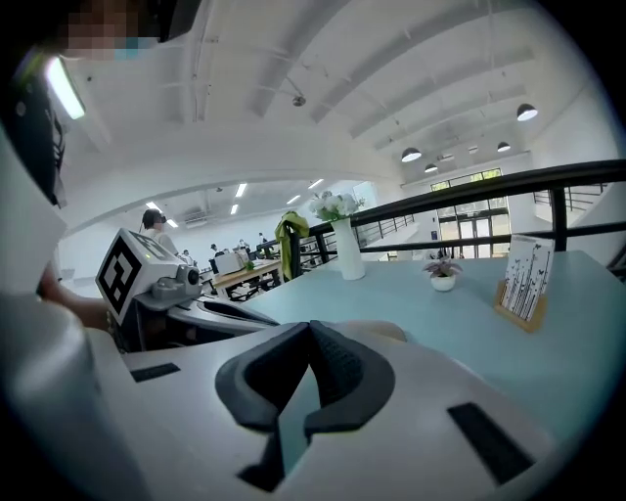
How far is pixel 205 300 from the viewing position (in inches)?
5.91

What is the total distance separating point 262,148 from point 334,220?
3079mm

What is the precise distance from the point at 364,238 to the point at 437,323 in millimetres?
4440

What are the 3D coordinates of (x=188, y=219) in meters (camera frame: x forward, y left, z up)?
(4.447, 4.512, 1.025)

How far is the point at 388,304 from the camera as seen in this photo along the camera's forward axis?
1.110ft

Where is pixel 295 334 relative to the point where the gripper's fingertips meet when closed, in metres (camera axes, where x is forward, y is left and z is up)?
(-0.014, 0.004, -0.006)

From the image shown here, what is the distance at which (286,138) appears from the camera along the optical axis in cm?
289.3

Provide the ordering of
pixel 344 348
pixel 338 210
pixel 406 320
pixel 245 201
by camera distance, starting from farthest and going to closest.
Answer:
pixel 245 201 → pixel 338 210 → pixel 406 320 → pixel 344 348

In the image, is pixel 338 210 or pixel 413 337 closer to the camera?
pixel 413 337

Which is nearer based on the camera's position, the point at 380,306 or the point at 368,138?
the point at 380,306

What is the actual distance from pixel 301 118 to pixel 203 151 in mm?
2266

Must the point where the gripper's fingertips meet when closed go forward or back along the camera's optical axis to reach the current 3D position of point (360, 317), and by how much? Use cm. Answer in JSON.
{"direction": "forward", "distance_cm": 22.1}

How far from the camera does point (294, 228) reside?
115.7 cm

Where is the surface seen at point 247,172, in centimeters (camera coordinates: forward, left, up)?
(254.6, 122.9, 144.5)

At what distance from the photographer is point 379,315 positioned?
1.024 ft

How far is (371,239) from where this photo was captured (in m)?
4.505

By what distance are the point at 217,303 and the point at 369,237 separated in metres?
4.778

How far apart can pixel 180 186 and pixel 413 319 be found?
122.41 inches

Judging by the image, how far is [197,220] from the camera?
4.634 metres

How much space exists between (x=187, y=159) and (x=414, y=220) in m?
7.917

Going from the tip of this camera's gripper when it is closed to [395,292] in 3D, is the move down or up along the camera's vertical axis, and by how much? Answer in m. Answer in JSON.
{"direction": "down", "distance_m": 0.074}

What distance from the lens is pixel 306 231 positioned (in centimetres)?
119.0

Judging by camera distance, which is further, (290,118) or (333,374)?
(290,118)

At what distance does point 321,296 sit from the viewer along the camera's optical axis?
1.629 ft

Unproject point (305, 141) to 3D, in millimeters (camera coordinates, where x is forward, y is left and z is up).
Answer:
(3160, 150, 2595)

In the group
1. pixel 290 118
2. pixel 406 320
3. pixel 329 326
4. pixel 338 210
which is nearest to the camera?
pixel 329 326

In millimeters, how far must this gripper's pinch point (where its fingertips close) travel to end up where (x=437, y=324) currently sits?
287
